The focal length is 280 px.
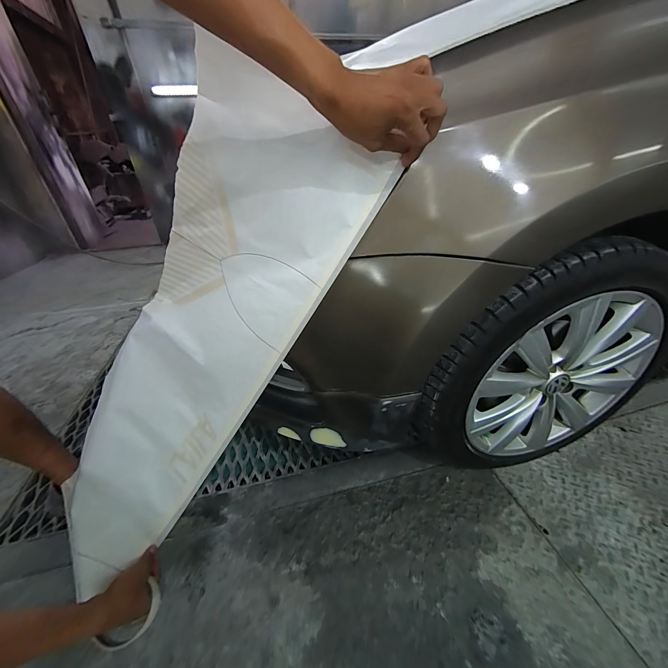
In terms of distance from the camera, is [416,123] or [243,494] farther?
[243,494]

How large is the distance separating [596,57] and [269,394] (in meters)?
0.74

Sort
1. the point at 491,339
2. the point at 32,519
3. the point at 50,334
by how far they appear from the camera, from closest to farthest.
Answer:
the point at 491,339 < the point at 32,519 < the point at 50,334

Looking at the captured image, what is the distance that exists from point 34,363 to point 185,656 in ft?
4.23

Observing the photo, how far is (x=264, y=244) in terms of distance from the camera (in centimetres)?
45.5

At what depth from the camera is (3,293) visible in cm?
182.7

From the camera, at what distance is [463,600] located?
0.52 metres

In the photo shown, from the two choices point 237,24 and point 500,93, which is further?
point 500,93

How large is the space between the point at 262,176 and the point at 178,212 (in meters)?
0.17

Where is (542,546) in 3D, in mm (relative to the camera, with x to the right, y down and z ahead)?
(434, 442, 590)

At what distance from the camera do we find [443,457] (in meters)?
0.77

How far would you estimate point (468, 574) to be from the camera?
0.55 metres

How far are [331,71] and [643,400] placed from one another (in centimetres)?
125.5

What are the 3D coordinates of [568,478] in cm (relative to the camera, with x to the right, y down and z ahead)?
(59.9, 36.9, 72.2)

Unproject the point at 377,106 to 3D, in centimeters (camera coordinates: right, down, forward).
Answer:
(4.5, -23.6, 29.3)

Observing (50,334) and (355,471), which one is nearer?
(355,471)

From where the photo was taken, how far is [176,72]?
2019 mm

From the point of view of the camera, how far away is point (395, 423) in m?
0.55

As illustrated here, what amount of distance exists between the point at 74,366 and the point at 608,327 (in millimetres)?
1701

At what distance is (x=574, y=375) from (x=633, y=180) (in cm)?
40.4

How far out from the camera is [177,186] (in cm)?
46.7

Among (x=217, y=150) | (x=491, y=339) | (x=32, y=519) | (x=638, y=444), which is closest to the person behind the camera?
(x=217, y=150)

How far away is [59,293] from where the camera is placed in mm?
1853
